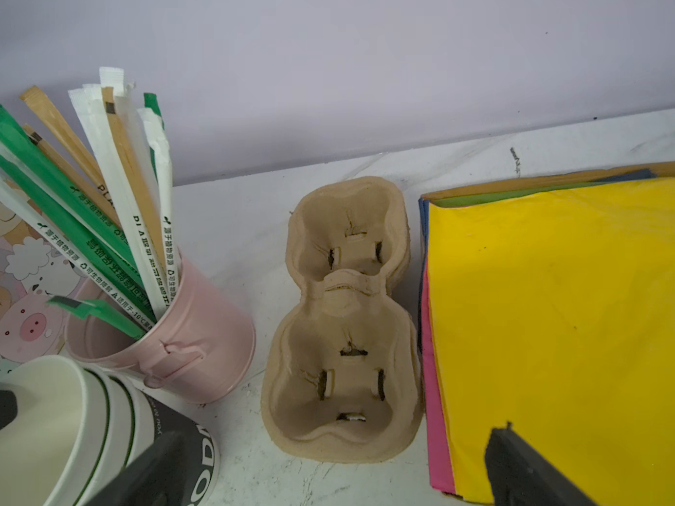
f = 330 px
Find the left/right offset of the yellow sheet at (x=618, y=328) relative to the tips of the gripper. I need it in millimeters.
The lateral offset of the yellow sheet at (x=618, y=328) from the gripper fingertips is 173 mm right.
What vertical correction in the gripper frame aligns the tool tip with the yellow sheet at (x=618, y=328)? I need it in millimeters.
The up/down offset of the yellow sheet at (x=618, y=328) from the tool axis, in the end effector's frame, is 35 mm down.
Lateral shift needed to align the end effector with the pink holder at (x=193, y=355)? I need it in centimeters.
With respect to the gripper tips, the lateral displacement of the pink holder at (x=193, y=355) is 10.6 cm left.
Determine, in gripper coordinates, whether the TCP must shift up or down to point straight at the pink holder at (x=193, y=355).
In the gripper's own frame, the vertical direction toward the pink holder at (x=193, y=355) is down.
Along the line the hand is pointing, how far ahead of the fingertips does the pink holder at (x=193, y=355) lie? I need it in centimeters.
The gripper's remaining advance to be level with the pink holder at (x=193, y=355) is 12.8 cm.
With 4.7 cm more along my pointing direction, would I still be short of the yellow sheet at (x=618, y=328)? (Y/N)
Y
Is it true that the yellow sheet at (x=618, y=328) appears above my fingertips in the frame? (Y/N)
Y.
